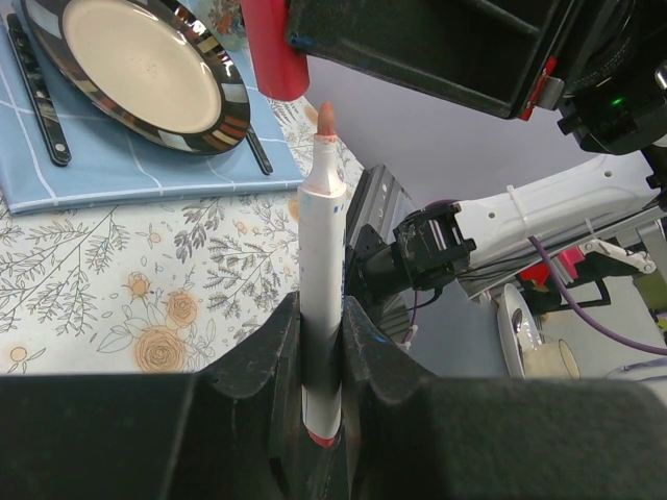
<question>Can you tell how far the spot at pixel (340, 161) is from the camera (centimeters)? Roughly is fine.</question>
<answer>Around 65 centimeters.</answer>
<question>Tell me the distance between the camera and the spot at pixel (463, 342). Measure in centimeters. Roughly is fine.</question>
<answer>The camera is 71 centimeters from the spot at pixel (463, 342).</answer>
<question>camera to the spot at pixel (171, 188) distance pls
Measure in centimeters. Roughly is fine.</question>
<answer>Around 36 centimeters.</answer>
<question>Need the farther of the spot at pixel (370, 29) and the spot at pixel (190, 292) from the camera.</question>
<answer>I'd go with the spot at pixel (190, 292).</answer>
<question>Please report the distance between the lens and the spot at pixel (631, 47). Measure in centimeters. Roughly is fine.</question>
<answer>Depth: 20 centimeters.</answer>
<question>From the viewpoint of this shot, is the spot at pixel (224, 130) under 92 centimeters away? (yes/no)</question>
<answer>Yes</answer>
